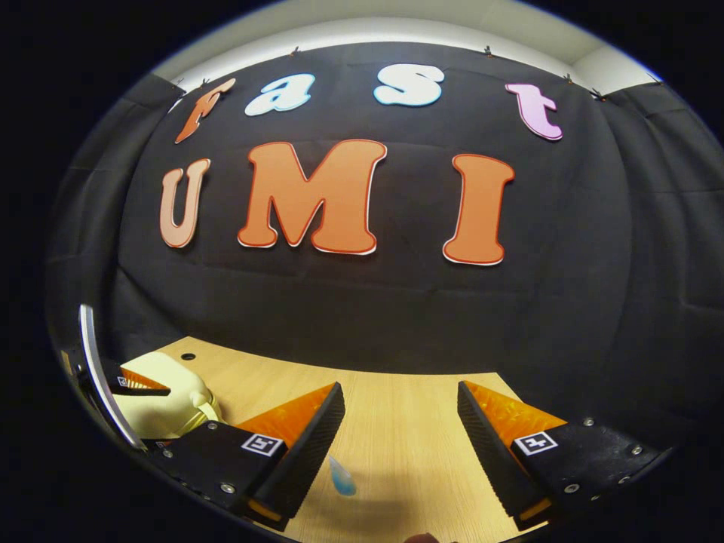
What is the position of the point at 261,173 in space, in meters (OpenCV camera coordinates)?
(-0.257, -0.271, 0.518)

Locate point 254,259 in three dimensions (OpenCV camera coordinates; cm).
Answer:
(-26.9, -3.4, 56.0)

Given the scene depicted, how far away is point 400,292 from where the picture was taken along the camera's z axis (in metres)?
0.540

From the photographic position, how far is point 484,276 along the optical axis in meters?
0.512

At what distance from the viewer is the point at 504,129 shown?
0.428 meters

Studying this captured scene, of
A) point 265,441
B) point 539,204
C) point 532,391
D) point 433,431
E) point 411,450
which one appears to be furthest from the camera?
point 532,391

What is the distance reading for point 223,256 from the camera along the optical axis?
568 mm

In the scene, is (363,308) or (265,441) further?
(363,308)

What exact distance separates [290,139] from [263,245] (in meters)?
0.307

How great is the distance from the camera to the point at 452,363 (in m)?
0.574

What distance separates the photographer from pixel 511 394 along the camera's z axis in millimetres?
455

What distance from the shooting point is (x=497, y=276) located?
50.8cm

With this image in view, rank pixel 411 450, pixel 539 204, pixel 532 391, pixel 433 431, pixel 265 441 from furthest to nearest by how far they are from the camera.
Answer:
pixel 532 391 → pixel 539 204 → pixel 433 431 → pixel 411 450 → pixel 265 441

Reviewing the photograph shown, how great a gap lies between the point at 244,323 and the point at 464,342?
596 millimetres

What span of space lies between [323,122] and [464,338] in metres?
0.713

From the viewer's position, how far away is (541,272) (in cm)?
49.1

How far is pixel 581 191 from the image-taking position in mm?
422

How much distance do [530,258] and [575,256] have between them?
155 mm

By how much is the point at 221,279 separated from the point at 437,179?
2.009 feet

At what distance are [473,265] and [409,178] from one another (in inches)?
10.57

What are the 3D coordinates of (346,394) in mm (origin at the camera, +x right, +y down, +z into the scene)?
(-47, 328, 504)

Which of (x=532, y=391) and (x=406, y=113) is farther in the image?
(x=532, y=391)

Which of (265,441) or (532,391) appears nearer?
(265,441)
